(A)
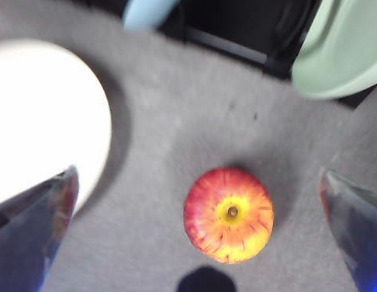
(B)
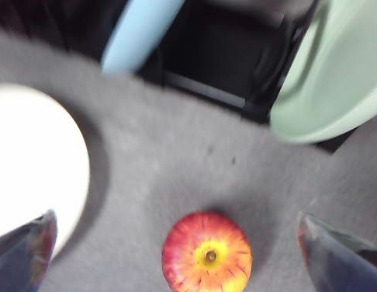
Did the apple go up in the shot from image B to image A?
yes
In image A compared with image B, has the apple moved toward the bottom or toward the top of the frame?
toward the top
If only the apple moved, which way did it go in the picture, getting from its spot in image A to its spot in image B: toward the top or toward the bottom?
toward the bottom
